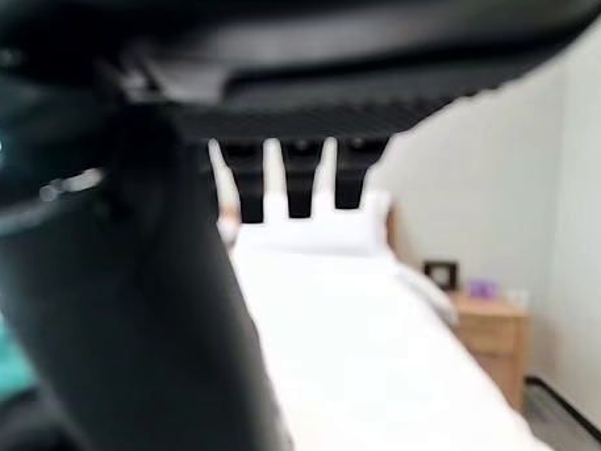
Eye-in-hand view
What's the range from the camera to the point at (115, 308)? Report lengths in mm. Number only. 61
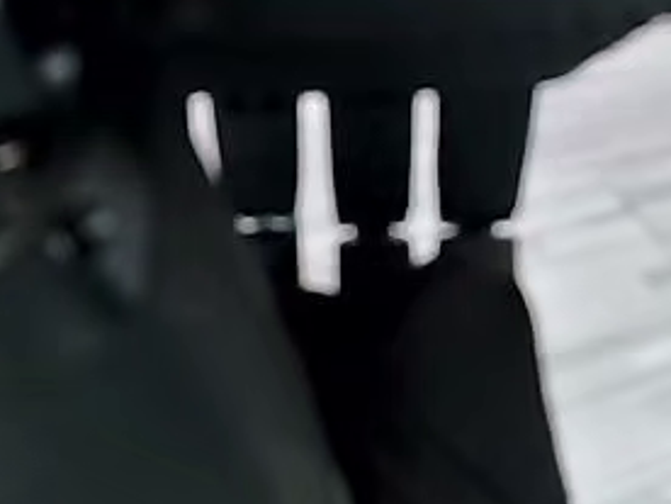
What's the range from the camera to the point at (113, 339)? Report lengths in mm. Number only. 58
